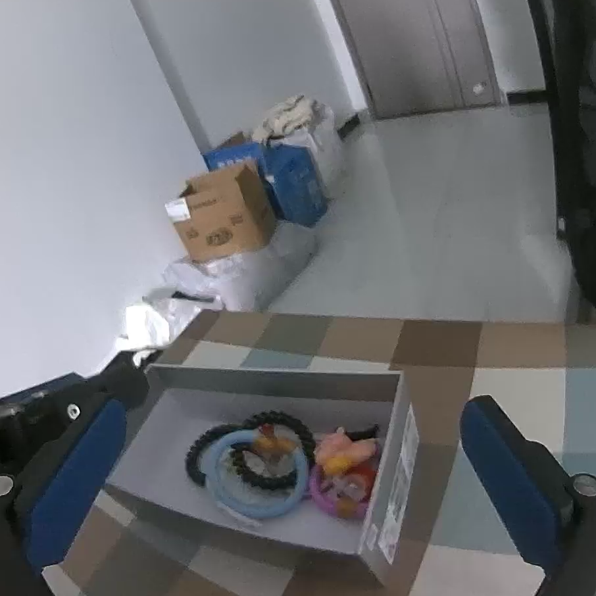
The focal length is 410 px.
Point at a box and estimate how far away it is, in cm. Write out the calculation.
Position in the image: (223, 213)
Opposite edges: (178, 231), (267, 197)
Apparent size = √((267 − 178)² + (231 − 197)²) = 95 px
Real size ≈ 29.3 cm
Distance = focal length × real size ÷ apparent size = 410 × 29.3 ÷ 95 = 126.5 cm
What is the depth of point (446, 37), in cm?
190.3
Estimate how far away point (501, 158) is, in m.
1.47
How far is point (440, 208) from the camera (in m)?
1.30
